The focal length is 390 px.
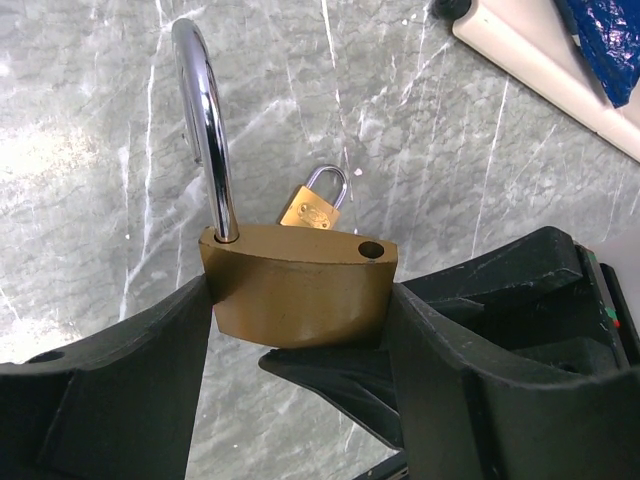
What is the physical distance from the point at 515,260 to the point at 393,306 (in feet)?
0.16

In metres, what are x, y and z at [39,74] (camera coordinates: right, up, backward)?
(-0.144, 0.087, -0.199)

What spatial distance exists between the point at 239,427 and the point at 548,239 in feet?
0.78

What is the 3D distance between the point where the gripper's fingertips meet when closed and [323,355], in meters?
0.03

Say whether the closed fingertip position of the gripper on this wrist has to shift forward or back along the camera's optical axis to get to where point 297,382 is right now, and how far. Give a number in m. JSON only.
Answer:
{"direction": "forward", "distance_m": 0.020}

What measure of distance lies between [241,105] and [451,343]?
21.1 centimetres

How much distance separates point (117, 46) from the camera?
0.701ft

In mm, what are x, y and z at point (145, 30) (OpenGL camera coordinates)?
(-98, 120, -219)

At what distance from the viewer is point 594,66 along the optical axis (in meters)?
0.34

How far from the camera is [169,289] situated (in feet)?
0.80

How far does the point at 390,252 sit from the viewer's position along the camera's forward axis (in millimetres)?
131

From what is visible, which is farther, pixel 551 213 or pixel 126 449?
pixel 551 213

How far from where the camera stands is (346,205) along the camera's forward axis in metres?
0.29

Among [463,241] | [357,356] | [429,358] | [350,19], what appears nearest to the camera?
[429,358]

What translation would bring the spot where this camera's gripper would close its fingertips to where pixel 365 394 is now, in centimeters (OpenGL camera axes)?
(2.6, -4.7, -1.8)

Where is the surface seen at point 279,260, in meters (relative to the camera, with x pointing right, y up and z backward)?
(-0.013, -0.006, -0.127)

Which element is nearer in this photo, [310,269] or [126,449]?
[126,449]

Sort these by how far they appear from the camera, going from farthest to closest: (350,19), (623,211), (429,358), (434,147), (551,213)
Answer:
(623,211)
(551,213)
(434,147)
(350,19)
(429,358)

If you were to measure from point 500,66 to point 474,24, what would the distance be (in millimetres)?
58

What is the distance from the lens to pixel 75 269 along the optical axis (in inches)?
8.58

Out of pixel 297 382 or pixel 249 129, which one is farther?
pixel 249 129

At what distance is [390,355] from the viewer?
0.460 ft

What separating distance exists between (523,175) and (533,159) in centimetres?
2.1

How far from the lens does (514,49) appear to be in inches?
12.42

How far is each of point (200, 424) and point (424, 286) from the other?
0.19 meters

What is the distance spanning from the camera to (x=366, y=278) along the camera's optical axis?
131 mm

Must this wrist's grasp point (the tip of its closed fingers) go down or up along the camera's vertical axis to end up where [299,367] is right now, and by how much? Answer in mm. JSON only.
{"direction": "down", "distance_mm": 33}
